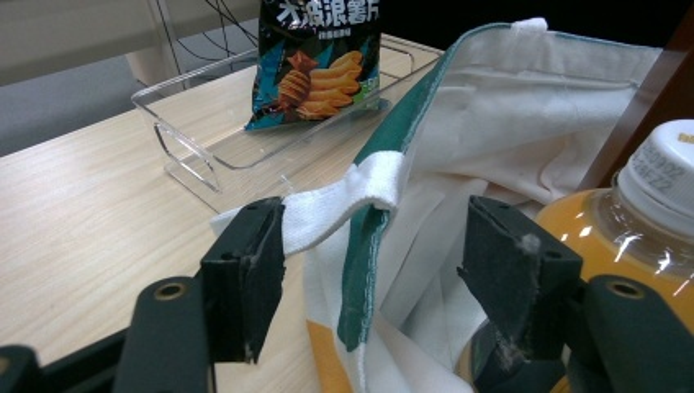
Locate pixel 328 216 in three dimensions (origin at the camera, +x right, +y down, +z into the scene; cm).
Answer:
(-0.6, 0.6, 11.4)

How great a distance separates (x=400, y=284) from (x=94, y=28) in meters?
1.508

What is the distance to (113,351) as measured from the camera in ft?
0.206

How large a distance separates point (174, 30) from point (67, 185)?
1359 mm

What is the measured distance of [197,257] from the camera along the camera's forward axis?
0.264m

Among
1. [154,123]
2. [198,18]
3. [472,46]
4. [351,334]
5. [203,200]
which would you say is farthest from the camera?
[198,18]

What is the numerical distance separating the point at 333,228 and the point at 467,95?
170 millimetres

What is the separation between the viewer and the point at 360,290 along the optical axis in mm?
106

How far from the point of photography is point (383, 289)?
24.1cm

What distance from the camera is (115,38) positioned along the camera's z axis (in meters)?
1.299

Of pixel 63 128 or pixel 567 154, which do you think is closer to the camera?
pixel 567 154

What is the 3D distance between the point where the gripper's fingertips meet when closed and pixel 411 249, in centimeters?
15.6

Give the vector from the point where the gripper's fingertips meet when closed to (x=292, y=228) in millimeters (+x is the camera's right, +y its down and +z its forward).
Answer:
(-28, 3, 8)

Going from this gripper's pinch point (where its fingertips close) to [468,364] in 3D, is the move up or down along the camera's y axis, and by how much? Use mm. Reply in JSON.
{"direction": "down", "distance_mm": 81}

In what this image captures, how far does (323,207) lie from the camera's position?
0.397 ft

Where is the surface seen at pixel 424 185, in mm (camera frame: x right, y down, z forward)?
(67, -10, 306)

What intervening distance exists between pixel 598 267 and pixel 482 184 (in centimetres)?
20.7

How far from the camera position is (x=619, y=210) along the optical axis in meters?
0.102

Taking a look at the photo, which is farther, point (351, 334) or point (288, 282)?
point (288, 282)

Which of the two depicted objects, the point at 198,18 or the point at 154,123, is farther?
the point at 198,18

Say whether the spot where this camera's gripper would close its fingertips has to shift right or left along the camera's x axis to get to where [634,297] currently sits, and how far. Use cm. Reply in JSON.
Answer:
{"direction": "right", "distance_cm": 3.9}

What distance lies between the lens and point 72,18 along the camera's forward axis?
3.890 feet

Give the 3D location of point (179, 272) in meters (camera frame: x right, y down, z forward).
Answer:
(-0.121, 0.054, 0.255)

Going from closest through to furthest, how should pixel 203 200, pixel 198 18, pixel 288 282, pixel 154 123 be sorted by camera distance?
pixel 288 282
pixel 154 123
pixel 203 200
pixel 198 18

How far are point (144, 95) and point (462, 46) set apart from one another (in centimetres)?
26.0

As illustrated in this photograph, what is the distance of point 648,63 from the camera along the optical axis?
0.244m
